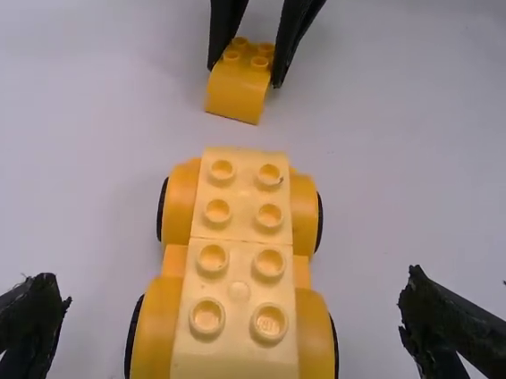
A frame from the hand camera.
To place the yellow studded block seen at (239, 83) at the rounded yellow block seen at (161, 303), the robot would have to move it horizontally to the left in the image.
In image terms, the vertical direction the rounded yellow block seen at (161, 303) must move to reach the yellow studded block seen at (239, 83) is up.
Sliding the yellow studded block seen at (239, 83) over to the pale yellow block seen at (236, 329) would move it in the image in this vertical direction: down.
